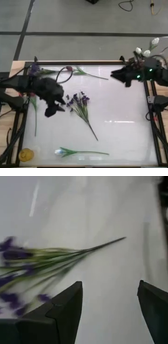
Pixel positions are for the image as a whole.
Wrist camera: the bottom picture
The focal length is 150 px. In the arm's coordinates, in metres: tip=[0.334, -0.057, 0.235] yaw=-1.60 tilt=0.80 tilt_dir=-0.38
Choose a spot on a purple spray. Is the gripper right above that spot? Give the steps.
Purple spray: pixel (22, 269)
Where the gripper would land: (65, 310)
Offset right in the picture ≈ -0.095 m
Offset up in the picture ≈ 0.077 m
Picture right, in the arm's axes = (cos(yaw), sin(yaw)) = (cos(-1.60), sin(-1.60)) = (-0.029, -1.000)
Picture up, in the arm's axes = (-sin(yaw), cos(yaw)) = (1.000, -0.029)
Move = offset right × picture right + offset up × picture up = -0.095 × (-0.029, -1.000) + 0.077 × (1.000, -0.029) = (0.080, 0.093) m
Goal = tip + move = (0.334, -0.057) + (0.080, 0.093) = (0.414, 0.036) m
Length of the move = √(0.080² + 0.093²) = 0.123 m
Lined up (within 0.02 m)? 0.123 ≥ 0.02, so no
